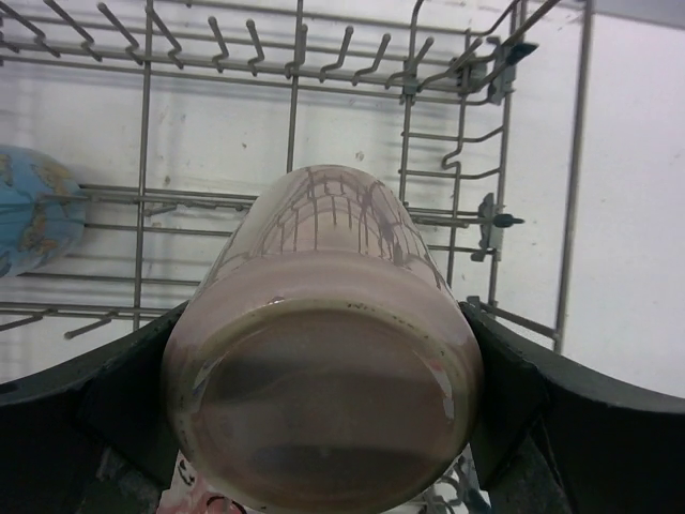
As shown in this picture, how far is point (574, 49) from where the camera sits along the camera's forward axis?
1.234ft

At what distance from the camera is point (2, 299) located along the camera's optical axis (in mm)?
334

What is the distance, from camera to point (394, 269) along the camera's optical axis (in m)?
0.10

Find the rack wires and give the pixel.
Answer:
(295,66)

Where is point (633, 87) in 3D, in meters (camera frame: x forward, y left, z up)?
(0.384, -0.264, 0.161)

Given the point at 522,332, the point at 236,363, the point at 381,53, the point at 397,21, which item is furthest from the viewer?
the point at 522,332

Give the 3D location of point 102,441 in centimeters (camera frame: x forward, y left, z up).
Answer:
(8.0, 4.8, -3.5)

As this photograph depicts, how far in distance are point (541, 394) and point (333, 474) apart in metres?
0.06

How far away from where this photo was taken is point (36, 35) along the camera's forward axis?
1.035 ft

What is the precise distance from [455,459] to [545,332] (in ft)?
0.46

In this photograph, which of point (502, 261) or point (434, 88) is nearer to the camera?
point (434, 88)

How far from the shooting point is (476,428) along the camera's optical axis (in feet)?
0.38

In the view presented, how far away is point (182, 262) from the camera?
0.35 meters

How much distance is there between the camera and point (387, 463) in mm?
105

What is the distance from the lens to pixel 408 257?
0.356 ft

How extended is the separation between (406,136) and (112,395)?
1.008ft

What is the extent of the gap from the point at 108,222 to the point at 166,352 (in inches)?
11.32

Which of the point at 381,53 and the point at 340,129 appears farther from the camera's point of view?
the point at 340,129
